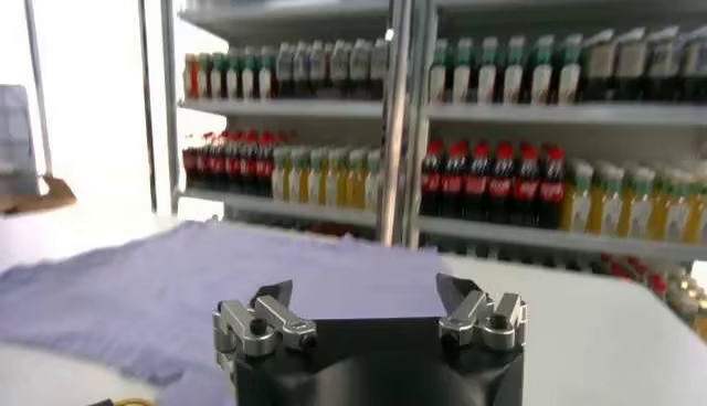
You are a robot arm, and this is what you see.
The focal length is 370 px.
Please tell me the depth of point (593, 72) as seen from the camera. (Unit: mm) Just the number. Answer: 714
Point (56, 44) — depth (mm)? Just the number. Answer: 2444
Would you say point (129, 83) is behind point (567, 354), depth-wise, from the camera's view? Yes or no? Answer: Yes
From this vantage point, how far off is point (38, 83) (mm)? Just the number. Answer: 2627
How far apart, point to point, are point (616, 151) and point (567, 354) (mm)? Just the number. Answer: 811
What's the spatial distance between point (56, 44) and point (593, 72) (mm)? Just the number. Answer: 3139
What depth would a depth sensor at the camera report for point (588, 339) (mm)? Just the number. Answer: 319
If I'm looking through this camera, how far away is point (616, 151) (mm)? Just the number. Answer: 906
